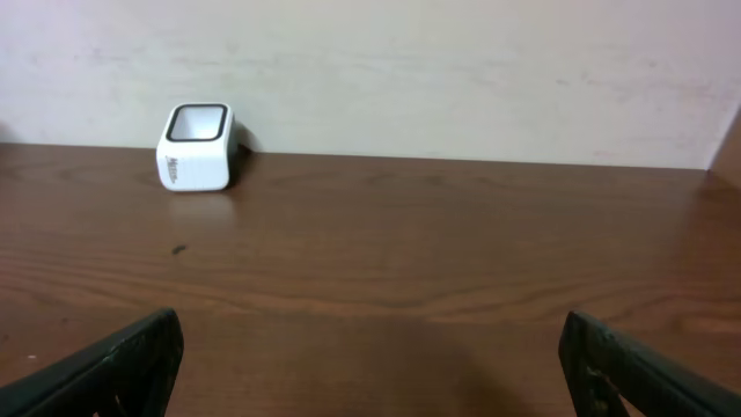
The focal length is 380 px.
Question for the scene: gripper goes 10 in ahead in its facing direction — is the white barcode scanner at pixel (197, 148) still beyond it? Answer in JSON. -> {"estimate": true}
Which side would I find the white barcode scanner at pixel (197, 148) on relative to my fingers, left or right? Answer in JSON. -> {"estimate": "left"}
